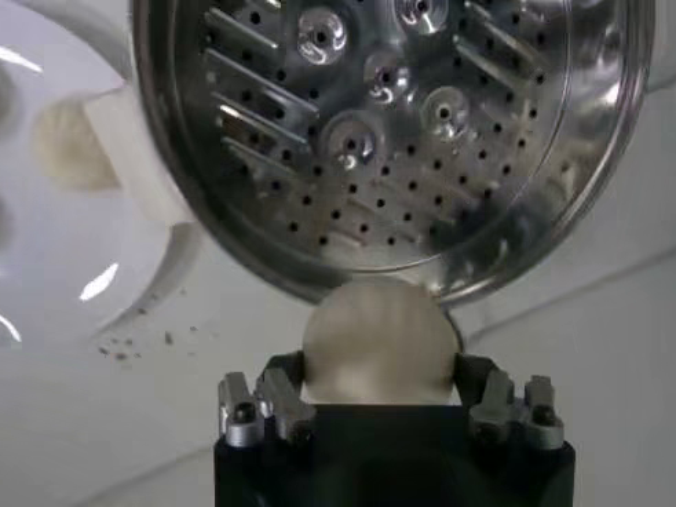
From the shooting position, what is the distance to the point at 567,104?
12.33 inches

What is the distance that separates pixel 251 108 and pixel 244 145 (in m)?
0.025

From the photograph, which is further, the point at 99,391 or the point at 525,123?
the point at 99,391

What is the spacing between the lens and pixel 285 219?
325 millimetres

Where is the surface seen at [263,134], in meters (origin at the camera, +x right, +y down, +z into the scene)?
(-0.050, -0.080, 0.307)

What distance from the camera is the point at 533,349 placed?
52.4cm

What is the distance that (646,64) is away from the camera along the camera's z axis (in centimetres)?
25.9

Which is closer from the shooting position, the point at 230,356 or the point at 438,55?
the point at 438,55

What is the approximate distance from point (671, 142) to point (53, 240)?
0.689 metres

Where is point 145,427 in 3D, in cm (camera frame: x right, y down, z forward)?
(-23.0, 20.8, 54.5)

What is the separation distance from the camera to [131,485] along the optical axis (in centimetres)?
55.9

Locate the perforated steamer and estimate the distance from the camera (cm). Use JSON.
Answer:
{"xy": [394, 126], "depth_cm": 31.8}

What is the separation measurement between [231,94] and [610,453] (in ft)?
1.386

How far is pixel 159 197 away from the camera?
0.261 m

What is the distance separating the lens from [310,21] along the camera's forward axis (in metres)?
0.288

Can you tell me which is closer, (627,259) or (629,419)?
(629,419)

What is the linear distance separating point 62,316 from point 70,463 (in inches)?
7.80

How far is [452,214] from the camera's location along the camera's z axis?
1.113ft
